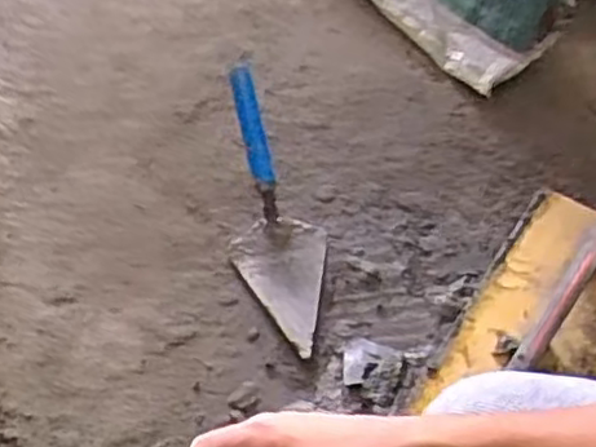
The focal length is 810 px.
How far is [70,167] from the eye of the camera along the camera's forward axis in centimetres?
95.6

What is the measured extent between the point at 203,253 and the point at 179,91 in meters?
0.237

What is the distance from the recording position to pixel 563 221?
0.889 metres

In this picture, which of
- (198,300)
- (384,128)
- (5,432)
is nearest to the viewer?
(5,432)

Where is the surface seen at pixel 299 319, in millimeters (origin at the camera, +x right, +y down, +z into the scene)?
(1, 101, 833)

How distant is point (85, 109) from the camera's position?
1.004 m

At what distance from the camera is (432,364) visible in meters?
0.792

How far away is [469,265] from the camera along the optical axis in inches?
34.86

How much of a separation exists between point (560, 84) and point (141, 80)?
1.666ft

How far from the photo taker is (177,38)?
3.509 feet

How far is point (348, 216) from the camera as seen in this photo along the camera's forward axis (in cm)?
91.6

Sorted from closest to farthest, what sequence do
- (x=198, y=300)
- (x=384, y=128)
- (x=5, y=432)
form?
(x=5, y=432), (x=198, y=300), (x=384, y=128)

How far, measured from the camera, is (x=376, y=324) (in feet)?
2.778

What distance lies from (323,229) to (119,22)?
421 millimetres

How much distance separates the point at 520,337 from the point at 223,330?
0.300m

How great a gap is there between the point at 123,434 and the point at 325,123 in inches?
17.31

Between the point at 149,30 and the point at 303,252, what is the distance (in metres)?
0.395

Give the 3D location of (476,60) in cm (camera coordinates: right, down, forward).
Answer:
(21.4, -19.5, 102.1)

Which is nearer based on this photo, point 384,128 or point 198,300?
point 198,300

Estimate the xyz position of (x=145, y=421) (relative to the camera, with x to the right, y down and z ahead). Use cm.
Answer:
(-15.2, 19.8, 78.1)

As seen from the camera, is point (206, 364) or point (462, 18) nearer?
point (206, 364)

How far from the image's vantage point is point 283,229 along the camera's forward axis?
0.896 metres
